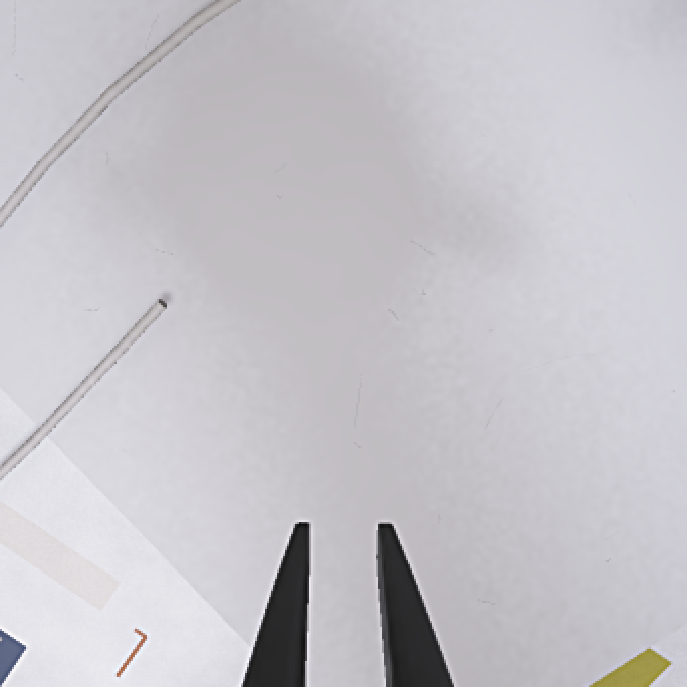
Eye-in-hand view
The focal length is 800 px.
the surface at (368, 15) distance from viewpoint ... 23cm.
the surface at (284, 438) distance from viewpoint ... 27cm.
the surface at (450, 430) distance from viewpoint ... 26cm.
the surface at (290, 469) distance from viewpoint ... 27cm.
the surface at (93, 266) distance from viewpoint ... 26cm.
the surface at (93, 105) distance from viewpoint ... 24cm.
